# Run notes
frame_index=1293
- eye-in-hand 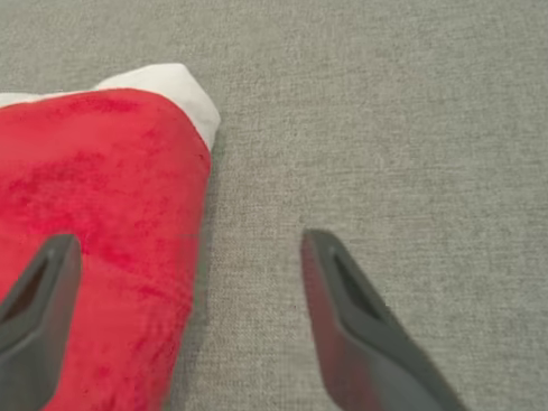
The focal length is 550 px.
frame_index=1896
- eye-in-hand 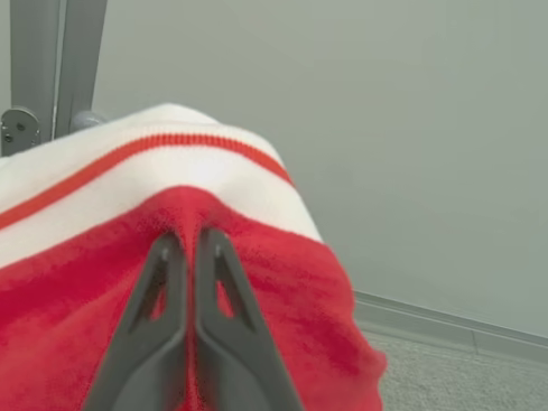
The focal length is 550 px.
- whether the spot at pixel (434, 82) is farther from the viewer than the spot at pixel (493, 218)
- no
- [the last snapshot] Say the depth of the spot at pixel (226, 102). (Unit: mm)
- 490 mm
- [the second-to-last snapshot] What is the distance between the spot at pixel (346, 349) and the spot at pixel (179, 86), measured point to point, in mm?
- 142 mm
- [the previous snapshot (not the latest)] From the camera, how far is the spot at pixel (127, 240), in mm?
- 166 mm
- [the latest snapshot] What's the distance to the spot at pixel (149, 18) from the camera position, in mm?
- 428 mm
